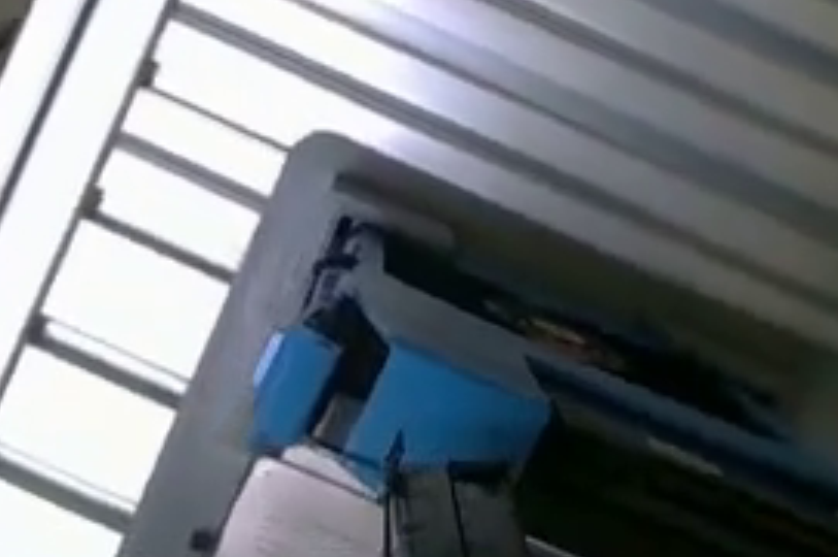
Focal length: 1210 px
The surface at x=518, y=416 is 0.157 m above the table.
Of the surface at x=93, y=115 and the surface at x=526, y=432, the surface at x=93, y=115 is lower.
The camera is 0.342 m above the table.
